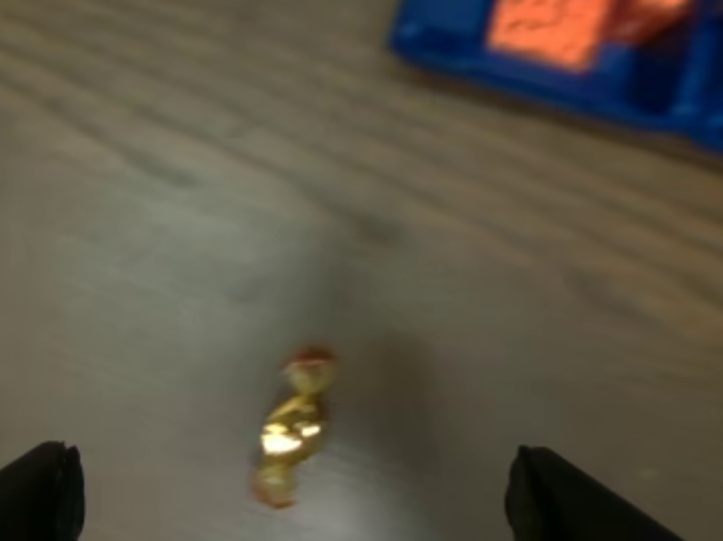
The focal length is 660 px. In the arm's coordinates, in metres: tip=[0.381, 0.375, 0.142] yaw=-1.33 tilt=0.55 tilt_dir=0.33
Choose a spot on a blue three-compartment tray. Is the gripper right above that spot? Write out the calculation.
Blue three-compartment tray: at (677, 85)
Going straight down, the gripper lands at: (326, 352)
Offset right in the image ≈ 0.109 m
Offset up in the image ≈ 0.092 m
Image right, in the arm's axes = (cos(yaw), sin(yaw)) = (cos(-1.33), sin(-1.33)) = (0.238, -0.971)
Image up, in the arm's axes = (-sin(yaw), cos(yaw)) = (0.971, 0.238)
Move = offset right · image right + offset up · image up = 0.109 · (0.238, -0.971) + 0.092 · (0.971, 0.238) = (0.115, -0.084) m
Goal = tip + move = (0.381, 0.375) + (0.115, -0.084) = (0.496, 0.291) m
Length of the move = √(0.115² + (-0.084)²) = 0.142 m
Lined up (within 0.02 m)? 0.142 ≥ 0.02, so no
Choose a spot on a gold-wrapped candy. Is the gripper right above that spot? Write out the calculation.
Gold-wrapped candy: at (295, 425)
Going straight down, the gripper lands at: (326, 352)
Offset right in the image ≈ -0.010 m
Offset up in the image ≈ -0.024 m
Image right, in the arm's axes = (cos(yaw), sin(yaw)) = (cos(-1.33), sin(-1.33)) = (0.238, -0.971)
Image up, in the arm's axes = (-sin(yaw), cos(yaw)) = (0.971, 0.238)
Move = offset right · image right + offset up · image up = -0.010 · (0.238, -0.971) + (-0.024) · (0.971, 0.238) = (-0.026, 0.004) m
Goal = tip + move = (0.381, 0.375) + (-0.026, 0.004) = (0.355, 0.379) m
Length of the move = √((-0.026)² + 0.004²) = 0.026 m
Lined up (within 0.02 m)? 0.026 ≥ 0.02, so no
